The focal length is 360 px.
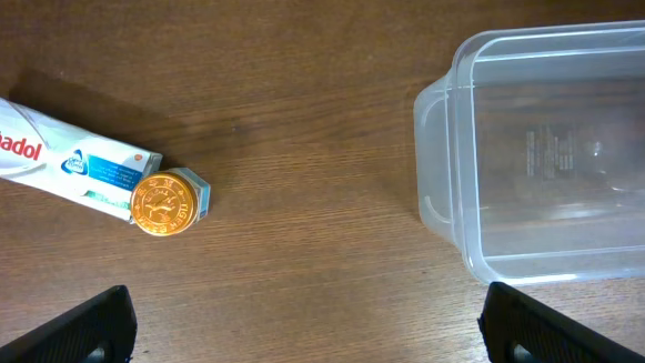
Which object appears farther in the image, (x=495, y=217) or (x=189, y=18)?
(x=495, y=217)

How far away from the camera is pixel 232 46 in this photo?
0.27m

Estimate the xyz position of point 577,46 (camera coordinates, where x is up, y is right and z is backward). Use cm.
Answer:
(7.6, 14.3, -20.2)

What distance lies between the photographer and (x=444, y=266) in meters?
0.29

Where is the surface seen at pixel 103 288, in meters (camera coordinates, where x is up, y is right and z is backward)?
(-0.080, -0.165, -0.266)

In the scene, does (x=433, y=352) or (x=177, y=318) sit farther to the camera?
(x=433, y=352)

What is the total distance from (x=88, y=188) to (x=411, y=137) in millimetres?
232

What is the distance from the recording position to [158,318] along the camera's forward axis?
0.889 feet

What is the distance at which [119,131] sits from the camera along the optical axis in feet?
0.85

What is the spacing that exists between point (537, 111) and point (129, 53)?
1.044ft

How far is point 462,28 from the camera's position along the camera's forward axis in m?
0.28

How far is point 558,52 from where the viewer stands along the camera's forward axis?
21.0cm

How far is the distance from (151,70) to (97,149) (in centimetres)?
7.1

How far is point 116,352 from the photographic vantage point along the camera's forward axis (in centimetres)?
8.5

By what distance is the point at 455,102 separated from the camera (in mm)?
183

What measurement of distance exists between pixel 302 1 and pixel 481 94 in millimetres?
156

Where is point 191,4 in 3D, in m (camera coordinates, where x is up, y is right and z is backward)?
(0.131, -0.097, -0.262)

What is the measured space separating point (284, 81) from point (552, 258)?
0.686 feet

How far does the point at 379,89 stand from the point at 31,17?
26.0 centimetres

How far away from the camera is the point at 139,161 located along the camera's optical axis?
234 millimetres

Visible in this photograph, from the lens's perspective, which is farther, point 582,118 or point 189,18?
point 582,118
